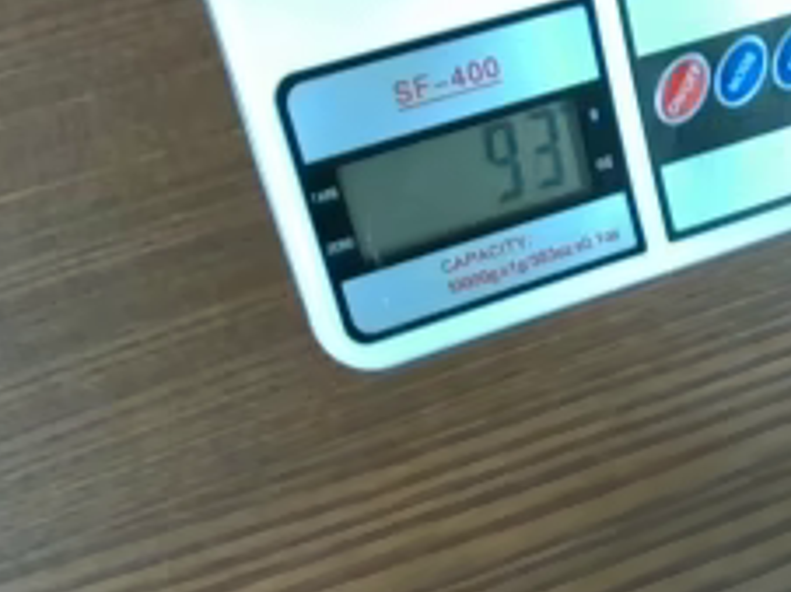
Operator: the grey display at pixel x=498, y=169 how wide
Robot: 20 millimeters
